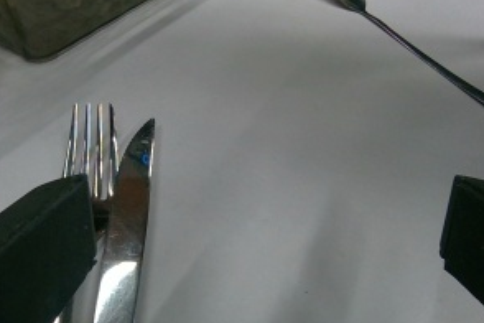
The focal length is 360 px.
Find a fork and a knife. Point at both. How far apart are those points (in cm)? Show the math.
Fork: at (91, 142), depth ≈ 16.9 cm
Knife: at (129, 205), depth ≈ 14.4 cm
Difference in the image plane ≈ 3.7 cm
Depth difference = 16.9 - 14.4 = 2.5 cm
Distance = √(difference in the image plane² + depth difference²) = √(3.7² + 2.5²) = 4.5 cm
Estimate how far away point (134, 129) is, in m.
0.178
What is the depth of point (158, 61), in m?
0.216
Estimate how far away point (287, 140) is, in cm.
18.5
